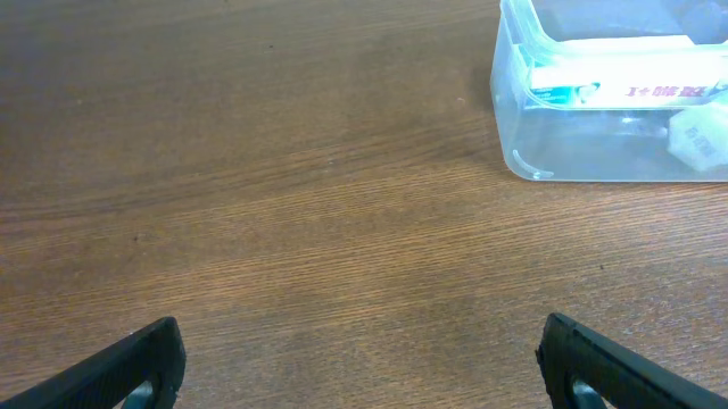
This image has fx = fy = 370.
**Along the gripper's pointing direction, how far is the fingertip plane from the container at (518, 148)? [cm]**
18.1

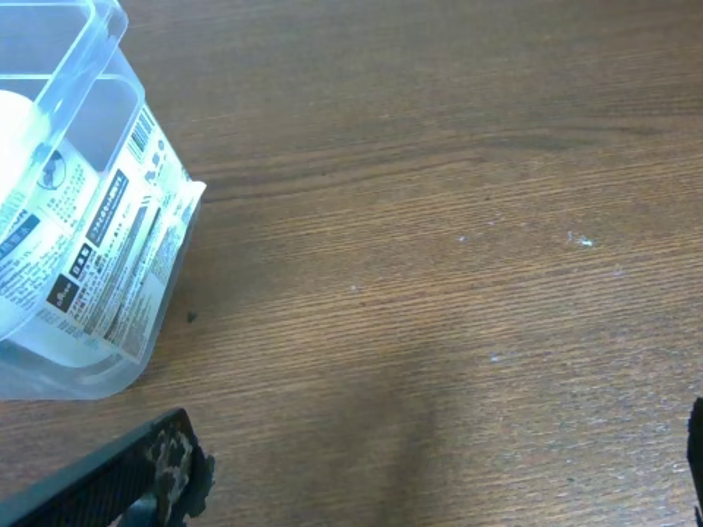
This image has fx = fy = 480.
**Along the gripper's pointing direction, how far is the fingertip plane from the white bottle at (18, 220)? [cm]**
5.6

